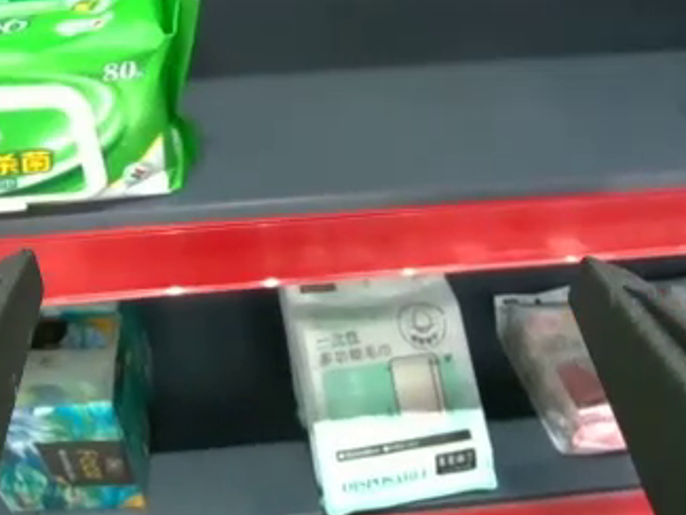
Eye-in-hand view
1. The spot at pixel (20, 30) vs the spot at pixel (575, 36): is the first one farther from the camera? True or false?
False
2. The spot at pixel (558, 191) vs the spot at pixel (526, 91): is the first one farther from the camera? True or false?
False
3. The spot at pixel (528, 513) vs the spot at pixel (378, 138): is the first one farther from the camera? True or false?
True
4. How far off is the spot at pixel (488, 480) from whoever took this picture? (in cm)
69.7cm
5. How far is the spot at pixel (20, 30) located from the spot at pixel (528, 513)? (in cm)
64.1cm
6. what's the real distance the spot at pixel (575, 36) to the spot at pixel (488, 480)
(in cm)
41.6cm
